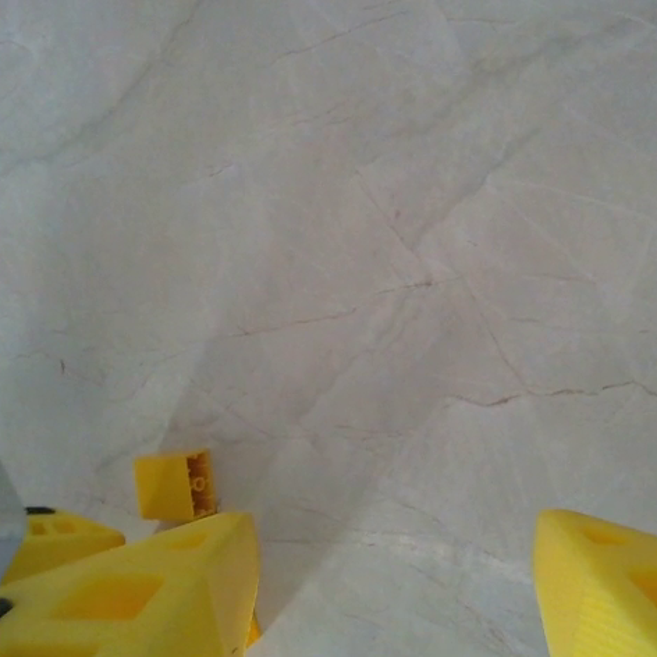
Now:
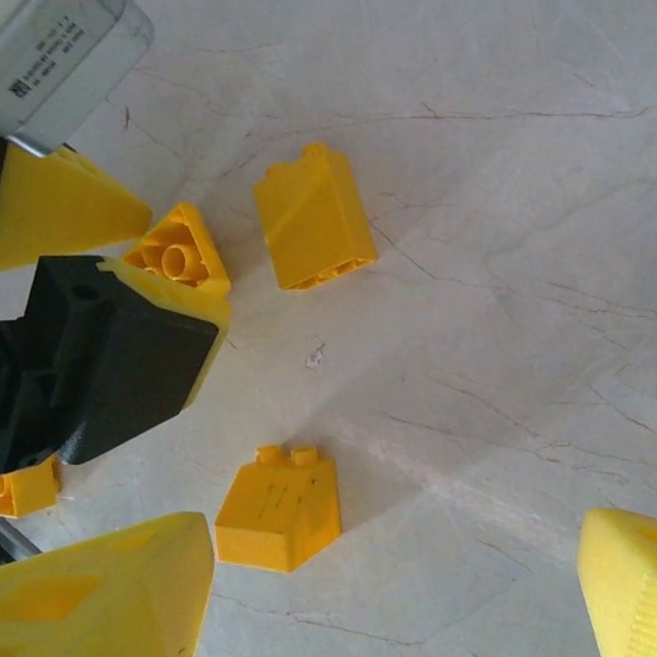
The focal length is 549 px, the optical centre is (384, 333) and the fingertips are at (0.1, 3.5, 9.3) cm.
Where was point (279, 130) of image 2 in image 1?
[158, 358]
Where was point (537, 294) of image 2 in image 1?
[331, 435]
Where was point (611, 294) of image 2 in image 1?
[370, 426]
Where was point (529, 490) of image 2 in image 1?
[364, 570]
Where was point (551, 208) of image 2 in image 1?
[324, 378]
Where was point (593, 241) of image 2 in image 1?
[351, 394]
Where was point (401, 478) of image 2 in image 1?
[287, 584]
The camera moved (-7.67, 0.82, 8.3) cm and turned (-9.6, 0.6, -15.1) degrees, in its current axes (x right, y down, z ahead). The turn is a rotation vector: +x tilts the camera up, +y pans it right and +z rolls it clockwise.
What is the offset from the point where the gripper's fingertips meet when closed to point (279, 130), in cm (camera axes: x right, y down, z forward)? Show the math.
In image 1: (158, 358)
Lens distortion: small
Without the rotation = (158, 358) rotated by (9.6, -0.6, 15.1) degrees = (161, 205)
Shift in x = 161 - 279 = -118 px
Pixels from centre = 161 - 384 = -223 px
Depth = (focal length * move right - pixels from centre * move ahead) / shift = (549 * (-7.67) - (-223) * 8.3) / (-118) = (-4210.83 - (-1850.9)) / (-118) = -2359.93 / (-118) = 20.0 cm
Right of the camera = (x - centre x) * depth / focal length = (279 - 384) * 20.0 / 549 = -3.8 cm
Down from the camera = (y - centre y) * depth / focal length = (130 - 333) * 20.0 / 549 = -7.4 cm
Offset = (right, down, depth) - fingertips = (-3.8, -7.4, 20.0) - (0.1, 3.5, 9.3) = (-3.9, -10.9, 10.7) cm
Is that point where the fingertips would close? no
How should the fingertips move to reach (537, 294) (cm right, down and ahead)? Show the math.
In image 1: (331, 435)
Lens distortion: small
Without the rotation = (331, 435) rotated by (9.6, -0.6, 15.1) degrees = (314, 325)
Shift in x = 314 - 537 = -223 px
Pixels from centre = 314 - 384 = -70 px
Depth = (focal length * move right - pixels from centre * move ahead) / shift = (549 * (-7.67) - (-70) * 8.3) / (-223) = (-4210.83 - (-581)) / (-223) = -3629.83 / (-223) = 16.3 cm
Right of the camera = (x - centre x) * depth / focal length = (537 - 384) * 16.3 / 549 = 4.5 cm
Down from the camera = (y - centre y) * depth / focal length = (294 - 333) * 16.3 / 549 = -1.2 cm
Offset = (right, down, depth) - fingertips = (4.5, -1.2, 16.3) - (0.1, 3.5, 9.3) = (4.4, -4.7, 7.0) cm
Is that point where the fingertips would close? no
